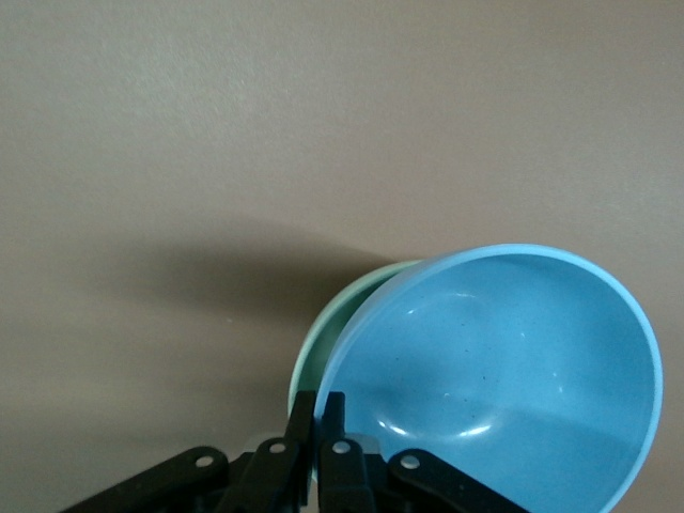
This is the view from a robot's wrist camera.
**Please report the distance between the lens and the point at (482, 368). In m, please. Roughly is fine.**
0.20 m

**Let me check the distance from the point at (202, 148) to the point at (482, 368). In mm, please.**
176 mm

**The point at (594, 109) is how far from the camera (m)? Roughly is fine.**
0.24 m

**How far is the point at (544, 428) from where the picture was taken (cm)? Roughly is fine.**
19 cm

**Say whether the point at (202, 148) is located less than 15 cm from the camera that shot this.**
no

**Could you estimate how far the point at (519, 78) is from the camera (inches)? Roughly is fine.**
9 in

